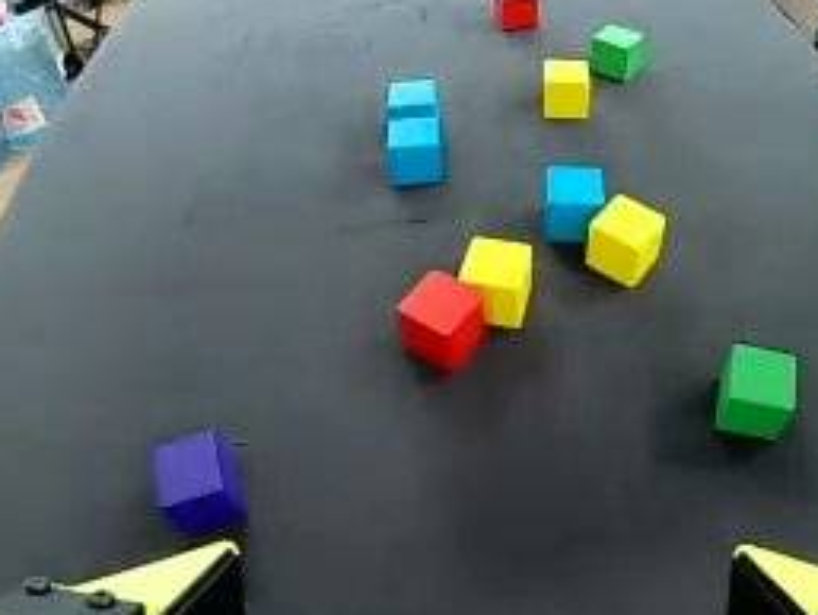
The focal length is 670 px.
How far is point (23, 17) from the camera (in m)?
1.626
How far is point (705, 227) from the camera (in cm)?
37.5
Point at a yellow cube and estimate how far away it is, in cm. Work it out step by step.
Location: (625, 240)
Edge pixels: (606, 275), (642, 204)
Apparent size = sqrt((642 - 606)^2 + (275 - 204)^2) = 80 px
Real size ≈ 4.2 cm
Distance from the camera = focal length * real size / apparent size = 670 * 4.2 / 80 = 35.2 cm
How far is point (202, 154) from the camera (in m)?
0.442
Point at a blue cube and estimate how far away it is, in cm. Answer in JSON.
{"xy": [574, 192], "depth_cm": 35.3}
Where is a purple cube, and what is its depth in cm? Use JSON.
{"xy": [202, 495], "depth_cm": 25.1}
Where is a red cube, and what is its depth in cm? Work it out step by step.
Location: (440, 313)
Edge pixels: (404, 298), (479, 339)
Apparent size = sqrt((479 - 404)^2 + (339 - 298)^2) = 85 px
Real size ≈ 4.0 cm
Distance from the camera = focal length * real size / apparent size = 670 * 4.0 / 85 = 31.5 cm
